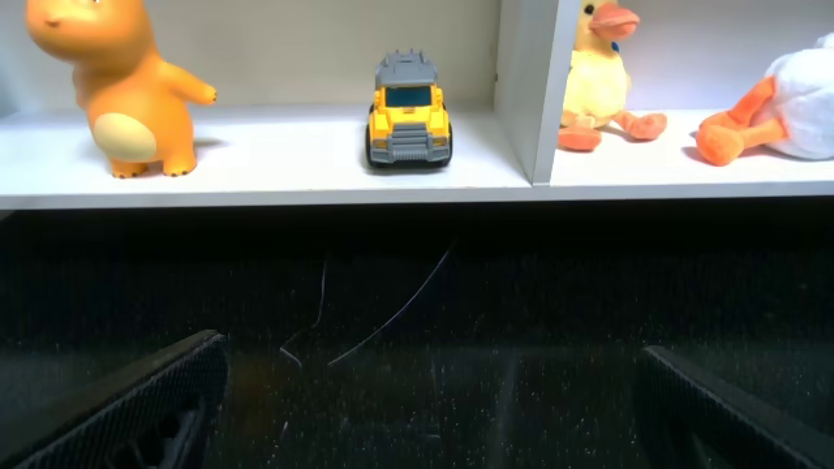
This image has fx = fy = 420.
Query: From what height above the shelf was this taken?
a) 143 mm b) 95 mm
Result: a
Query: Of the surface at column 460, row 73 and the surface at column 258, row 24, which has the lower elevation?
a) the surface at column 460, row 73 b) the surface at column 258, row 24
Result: a
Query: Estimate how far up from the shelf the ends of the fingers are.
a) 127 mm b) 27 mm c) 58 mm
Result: c
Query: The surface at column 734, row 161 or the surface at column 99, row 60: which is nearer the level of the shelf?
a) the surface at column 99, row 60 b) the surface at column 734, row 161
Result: b
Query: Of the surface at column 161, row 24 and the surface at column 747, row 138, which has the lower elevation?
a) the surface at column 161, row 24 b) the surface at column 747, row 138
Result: b
